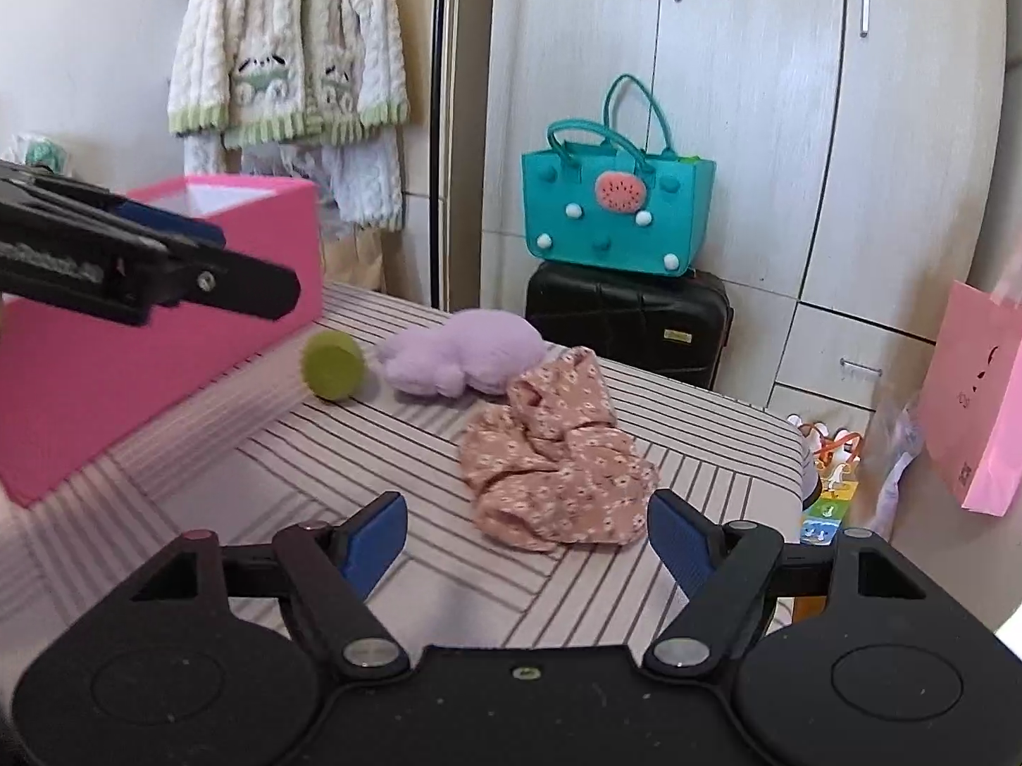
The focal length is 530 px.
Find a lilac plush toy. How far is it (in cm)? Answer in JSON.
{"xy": [462, 353], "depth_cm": 30.7}
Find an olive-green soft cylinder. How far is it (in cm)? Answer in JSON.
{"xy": [333, 365], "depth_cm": 29.6}
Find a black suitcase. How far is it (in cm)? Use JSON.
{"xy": [627, 325], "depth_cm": 88.2}
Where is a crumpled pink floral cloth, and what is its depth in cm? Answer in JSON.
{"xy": [557, 459], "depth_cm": 24.5}
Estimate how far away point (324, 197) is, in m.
1.452
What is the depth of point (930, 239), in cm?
76.0
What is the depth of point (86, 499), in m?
0.207
